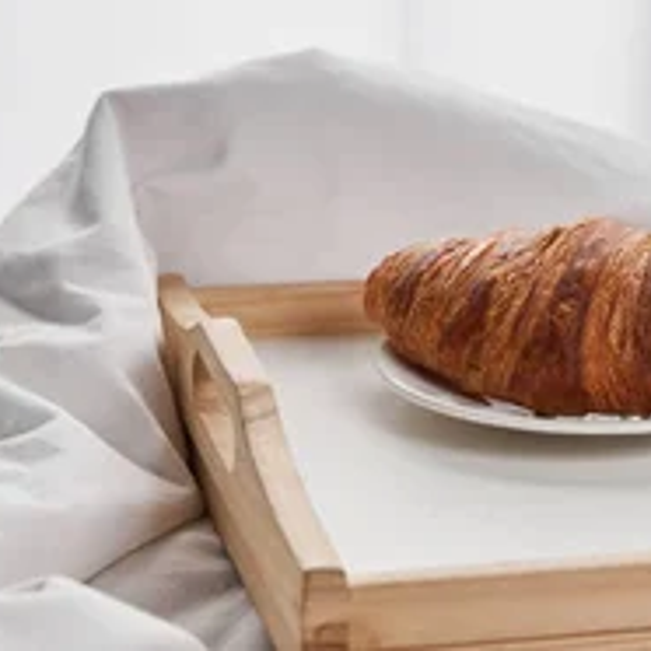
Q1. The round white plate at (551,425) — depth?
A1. 149.0 cm.

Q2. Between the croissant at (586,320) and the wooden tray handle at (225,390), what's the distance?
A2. 13.8 cm.

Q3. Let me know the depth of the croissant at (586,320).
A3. 150.9 cm.

